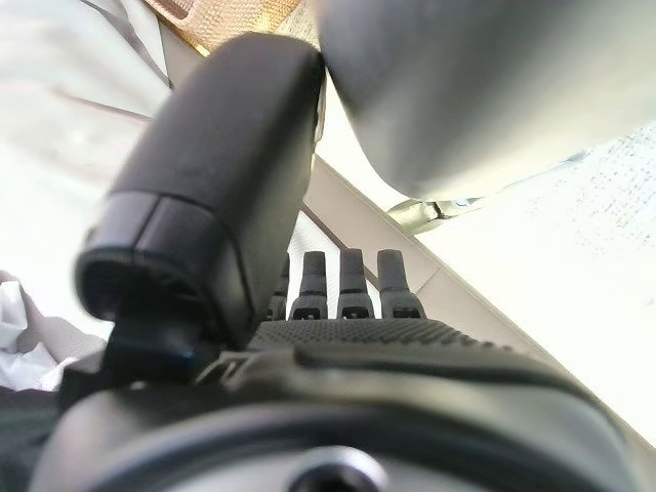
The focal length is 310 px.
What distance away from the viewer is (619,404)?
530 mm

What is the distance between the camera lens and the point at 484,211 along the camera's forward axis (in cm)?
56.7

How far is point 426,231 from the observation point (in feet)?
1.991

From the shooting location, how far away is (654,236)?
1.597 ft

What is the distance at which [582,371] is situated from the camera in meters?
0.544

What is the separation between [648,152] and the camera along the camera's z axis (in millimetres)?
478
